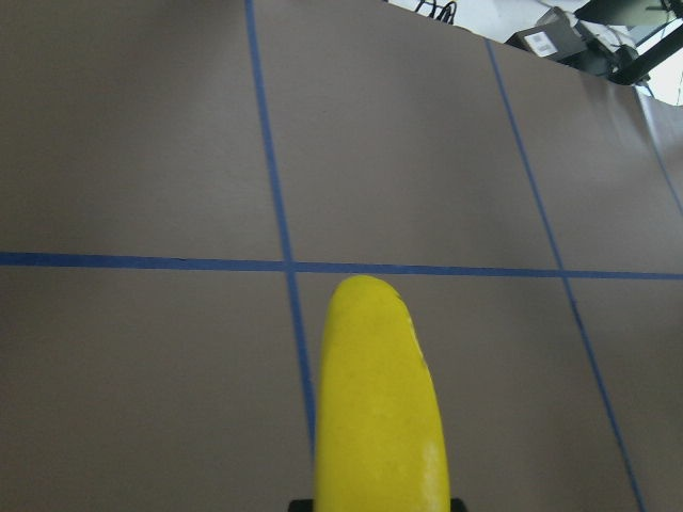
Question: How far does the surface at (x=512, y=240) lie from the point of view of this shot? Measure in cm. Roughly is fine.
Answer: 63 cm

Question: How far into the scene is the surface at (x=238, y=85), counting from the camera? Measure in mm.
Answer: 507 mm

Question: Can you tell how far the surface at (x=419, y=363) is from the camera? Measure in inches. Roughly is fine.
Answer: 6 in

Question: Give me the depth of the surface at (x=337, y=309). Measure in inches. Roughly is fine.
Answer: 7 in

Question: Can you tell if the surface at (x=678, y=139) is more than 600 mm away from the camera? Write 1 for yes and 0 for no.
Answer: 1

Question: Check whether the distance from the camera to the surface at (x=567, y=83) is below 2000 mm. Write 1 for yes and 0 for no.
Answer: 1

